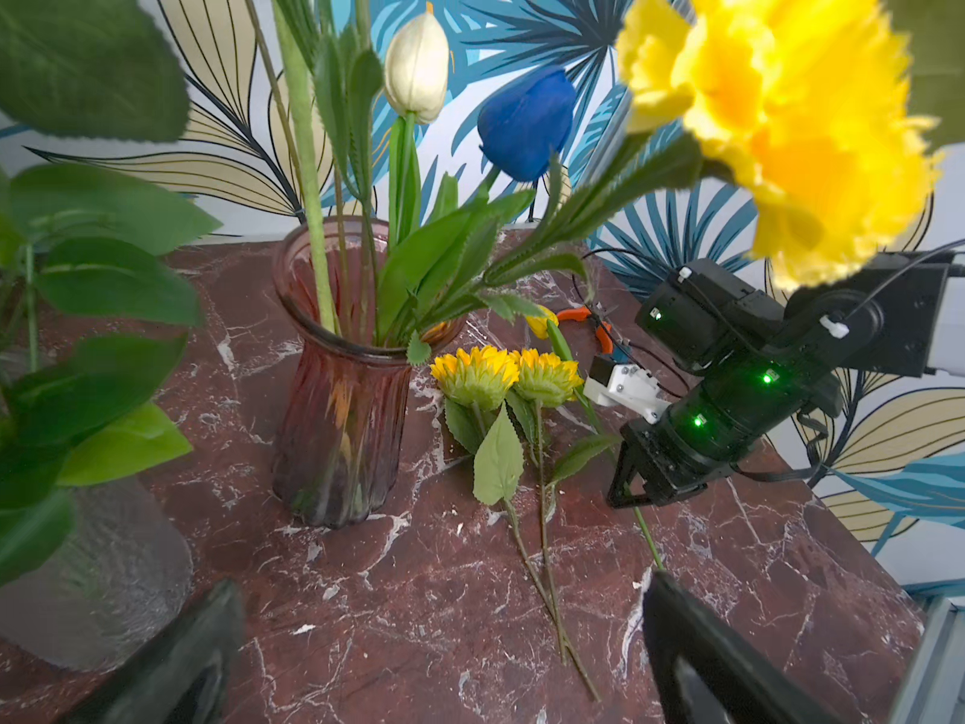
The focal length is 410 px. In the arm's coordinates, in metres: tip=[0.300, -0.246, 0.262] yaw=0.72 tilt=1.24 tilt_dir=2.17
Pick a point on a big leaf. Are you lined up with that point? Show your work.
Big leaf: pixel (72, 200)
Where the gripper would land if it went straight down: (320, 701)
Offset right in the picture ≈ -0.134 m
Offset up in the picture ≈ 0.105 m
Picture right, in the arm's axes = (cos(yaw), sin(yaw)) = (cos(0.72), sin(0.72)) = (0.752, 0.659)
Picture up, in the arm's axes = (-sin(yaw), cos(yaw)) = (-0.659, 0.752)
Move = offset right × picture right + offset up × picture up = -0.134 × (0.752, 0.659) + 0.105 × (-0.659, 0.752) = (-0.170, -0.009) m
New position = tip + move = (0.300, -0.246) + (-0.170, -0.009) = (0.130, -0.255) m
Length of the move = √((-0.170)² + (-0.009)²) = 0.170 m
Lined up (within 0.02 m)? 0.170 ≥ 0.02, so no
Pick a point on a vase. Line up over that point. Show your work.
Vase: pixel (341, 431)
Where the gripper would land if it went straight down: (320, 701)
Offset right in the picture ≈ -0.024 m (as if seen from straight overhead; perspective puts the point's pixel right of the landing spot)
Offset up in the picture ≈ 0.110 m
Picture right, in the arm's axes = (cos(yaw), sin(yaw)) = (cos(0.72), sin(0.72)) = (0.752, 0.659)
Picture up, in the arm's axes = (-sin(yaw), cos(yaw)) = (-0.659, 0.752)
Move = offset right × picture right + offset up × picture up = -0.024 × (0.752, 0.659) + 0.110 × (-0.659, 0.752) = (-0.091, 0.067) m
New position = tip + move = (0.300, -0.246) + (-0.091, 0.067) = (0.209, -0.179) m
Length of the move = √((-0.091)² + 0.067²) = 0.113 m
Lined up before moving (within 0.02 m)? 0.113 ≥ 0.02, so no
